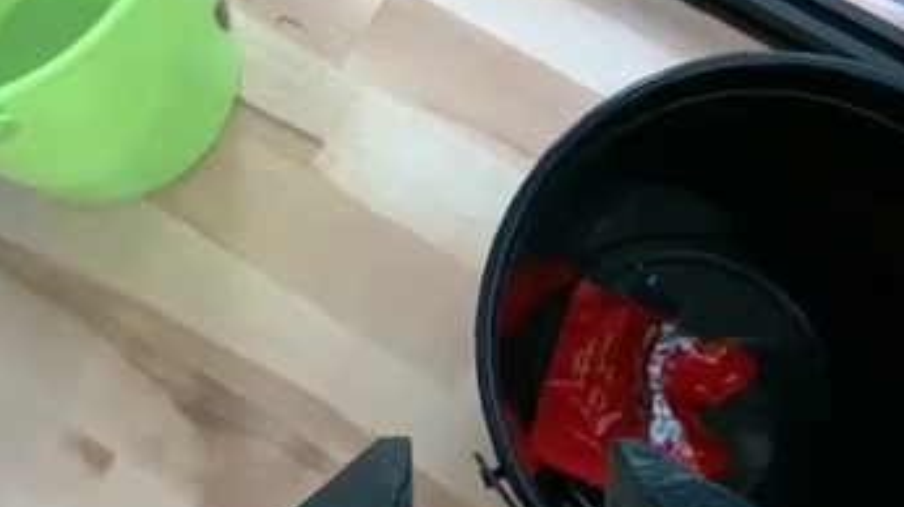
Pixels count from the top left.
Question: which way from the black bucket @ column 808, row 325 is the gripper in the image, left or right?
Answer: left

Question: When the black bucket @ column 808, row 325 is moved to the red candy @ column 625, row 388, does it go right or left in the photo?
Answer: left

